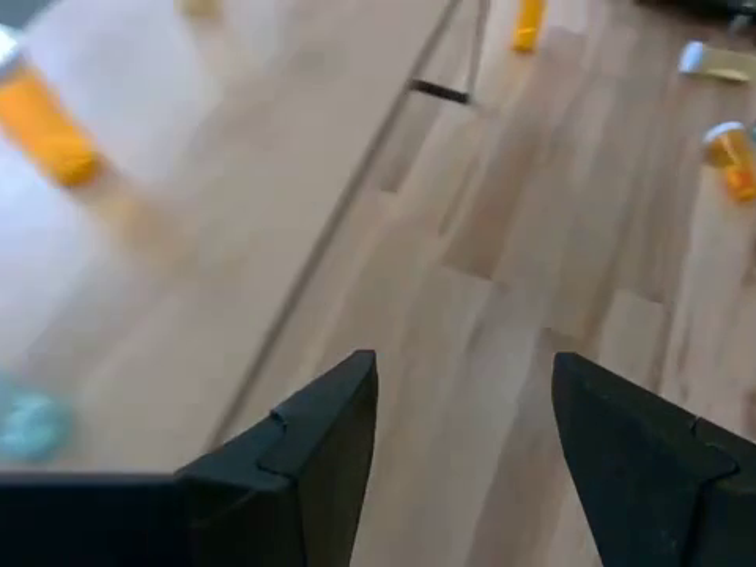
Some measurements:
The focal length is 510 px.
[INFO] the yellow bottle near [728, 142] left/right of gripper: Right.
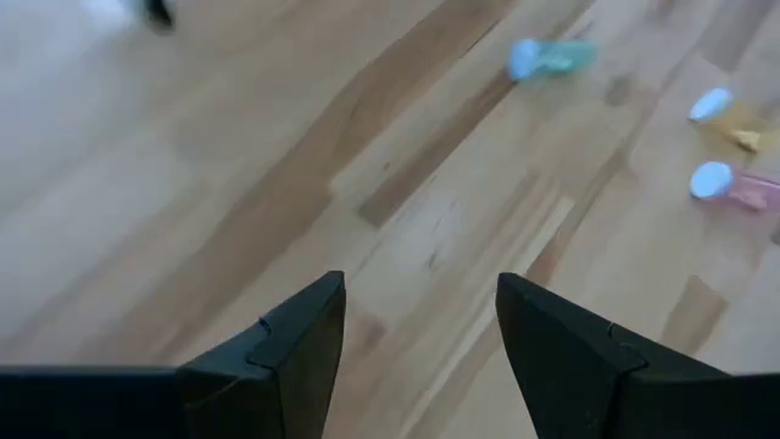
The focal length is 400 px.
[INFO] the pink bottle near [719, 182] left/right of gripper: Right.
